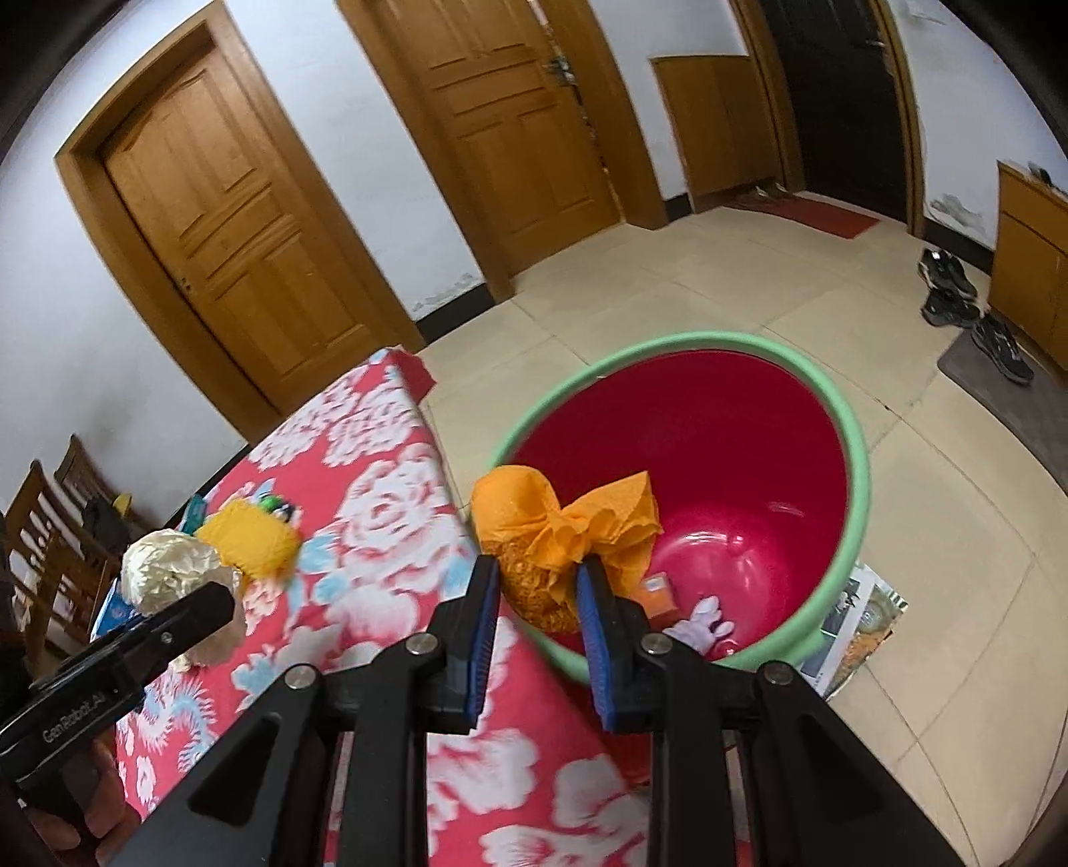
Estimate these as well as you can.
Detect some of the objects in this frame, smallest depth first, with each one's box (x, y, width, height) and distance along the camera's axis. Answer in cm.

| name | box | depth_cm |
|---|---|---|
| yellow sponge | [195, 499, 106, 82] | 23.8 |
| magazine | [800, 564, 108, 134] | 30.1 |
| red plastic basin | [498, 333, 370, 325] | 31.8 |
| small orange box | [630, 572, 53, 58] | 37.5 |
| red door mat | [728, 193, 151, 46] | 134.6 |

